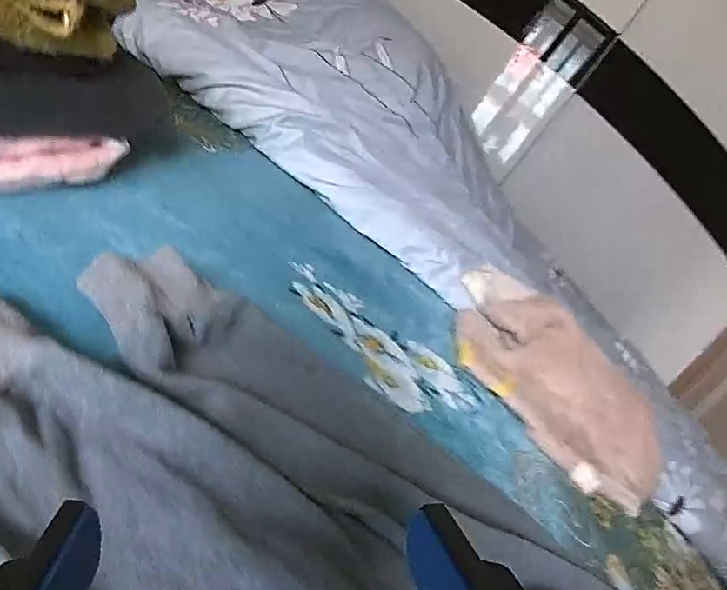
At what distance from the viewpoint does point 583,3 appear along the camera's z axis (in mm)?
1600

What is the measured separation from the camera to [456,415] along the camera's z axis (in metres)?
0.506

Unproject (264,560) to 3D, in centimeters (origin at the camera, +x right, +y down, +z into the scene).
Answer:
(-4.1, 11.9, 21.6)

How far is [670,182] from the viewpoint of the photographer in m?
1.722

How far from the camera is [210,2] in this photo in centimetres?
107.0

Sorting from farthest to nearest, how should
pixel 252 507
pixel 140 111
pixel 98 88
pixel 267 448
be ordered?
1. pixel 140 111
2. pixel 98 88
3. pixel 267 448
4. pixel 252 507

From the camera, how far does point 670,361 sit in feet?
6.234

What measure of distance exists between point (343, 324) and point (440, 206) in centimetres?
44.9

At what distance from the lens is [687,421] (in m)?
1.432

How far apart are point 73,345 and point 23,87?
177 mm

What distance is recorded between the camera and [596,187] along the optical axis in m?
1.802

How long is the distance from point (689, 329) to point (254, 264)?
1968 millimetres

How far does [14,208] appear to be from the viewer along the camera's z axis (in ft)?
1.017

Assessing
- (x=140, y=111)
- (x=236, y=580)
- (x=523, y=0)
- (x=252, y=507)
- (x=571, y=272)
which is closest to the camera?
(x=236, y=580)

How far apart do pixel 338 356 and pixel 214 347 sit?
0.479ft

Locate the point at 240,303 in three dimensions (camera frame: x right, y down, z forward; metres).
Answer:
(-0.081, 0.005, 0.350)

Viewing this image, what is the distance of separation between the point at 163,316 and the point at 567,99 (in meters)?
1.827

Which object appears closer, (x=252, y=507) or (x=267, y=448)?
(x=252, y=507)

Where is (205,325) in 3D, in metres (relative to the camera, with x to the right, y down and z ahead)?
(-0.097, 0.018, 0.319)

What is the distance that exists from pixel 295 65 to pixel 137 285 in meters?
0.760

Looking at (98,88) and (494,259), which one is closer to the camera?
(98,88)

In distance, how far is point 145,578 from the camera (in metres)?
0.178

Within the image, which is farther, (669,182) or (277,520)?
(669,182)
